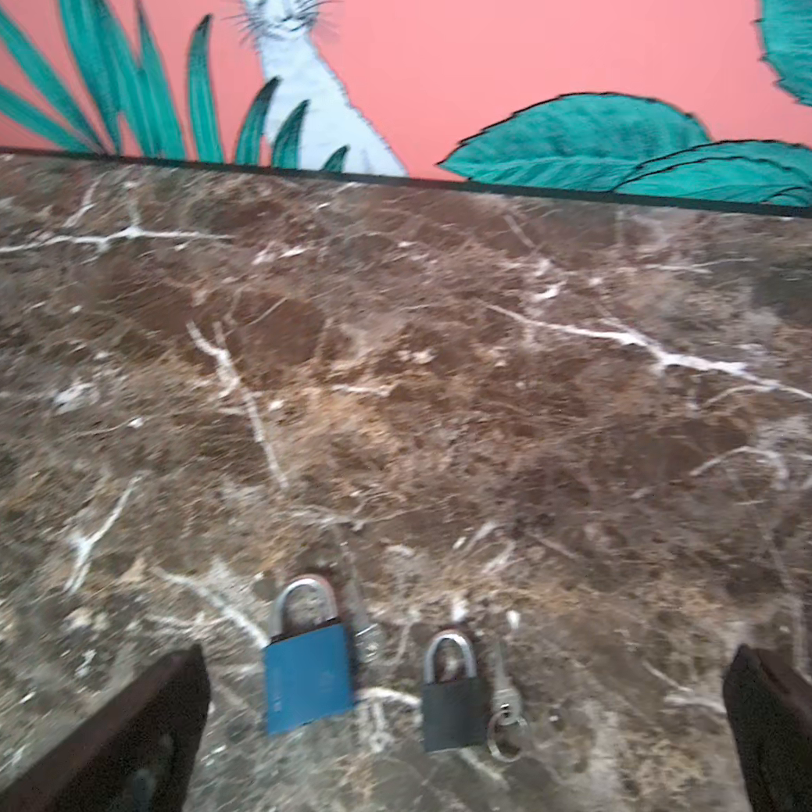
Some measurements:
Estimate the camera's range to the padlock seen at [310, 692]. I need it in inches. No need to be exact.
10
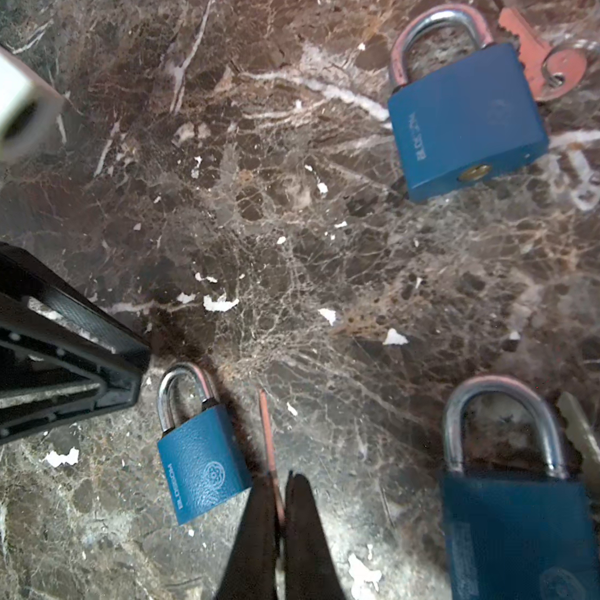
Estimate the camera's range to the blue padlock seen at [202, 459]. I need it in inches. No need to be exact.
6
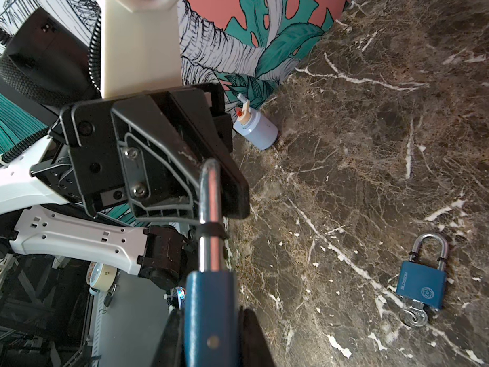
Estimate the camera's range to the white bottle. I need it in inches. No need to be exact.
21
